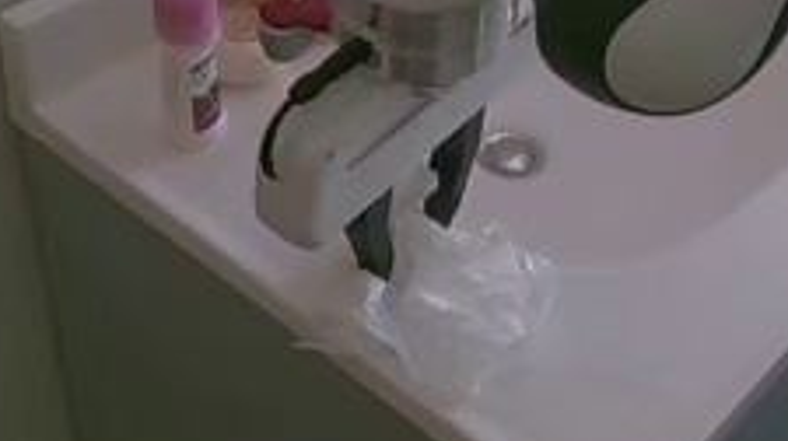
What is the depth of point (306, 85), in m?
0.61
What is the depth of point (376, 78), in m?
0.64
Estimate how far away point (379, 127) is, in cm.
65.7
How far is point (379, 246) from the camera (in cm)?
74.2
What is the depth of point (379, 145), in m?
0.66
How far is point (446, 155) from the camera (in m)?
0.77
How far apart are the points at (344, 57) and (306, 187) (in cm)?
6.1
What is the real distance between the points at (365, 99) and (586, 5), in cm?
15.3
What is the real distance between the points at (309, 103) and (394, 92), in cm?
4.8
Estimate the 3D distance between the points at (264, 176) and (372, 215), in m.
0.09
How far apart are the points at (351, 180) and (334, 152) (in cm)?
3.3
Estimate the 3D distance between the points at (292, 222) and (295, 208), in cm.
1.1
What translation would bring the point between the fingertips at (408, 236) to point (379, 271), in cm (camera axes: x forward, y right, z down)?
-3.5, -1.1, 1.7
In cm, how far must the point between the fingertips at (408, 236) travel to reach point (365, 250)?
5.2
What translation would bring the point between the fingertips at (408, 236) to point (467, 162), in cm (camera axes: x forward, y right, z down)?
-1.5, 3.5, -4.2
